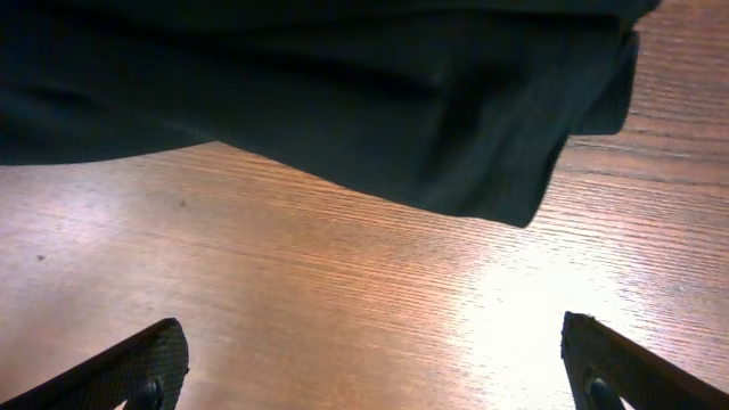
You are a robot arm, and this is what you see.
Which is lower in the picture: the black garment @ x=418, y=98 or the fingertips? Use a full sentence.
In the picture, the fingertips appear lower than the black garment @ x=418, y=98.

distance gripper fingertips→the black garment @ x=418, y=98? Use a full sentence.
Distance from the claw tips to the black garment @ x=418, y=98 is estimated at 0.105 m.

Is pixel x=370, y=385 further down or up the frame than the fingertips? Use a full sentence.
Pixel x=370, y=385 is further down in the frame.

